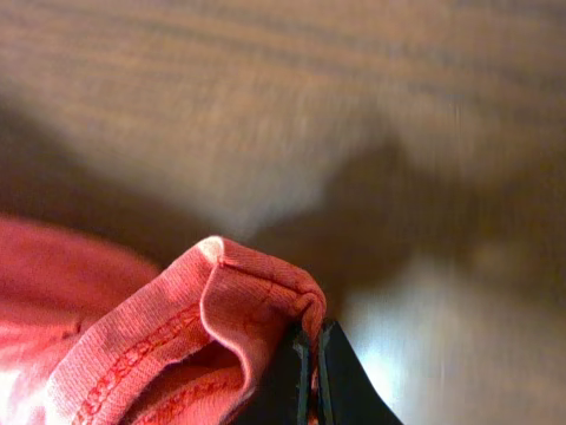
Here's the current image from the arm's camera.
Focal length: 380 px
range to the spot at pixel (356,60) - 4.7 in
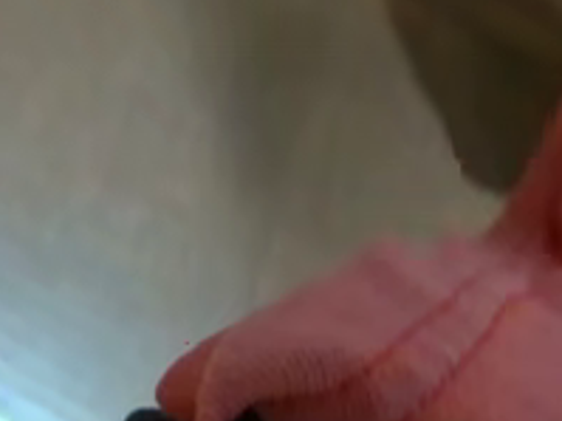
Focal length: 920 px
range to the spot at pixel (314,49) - 12.2 in
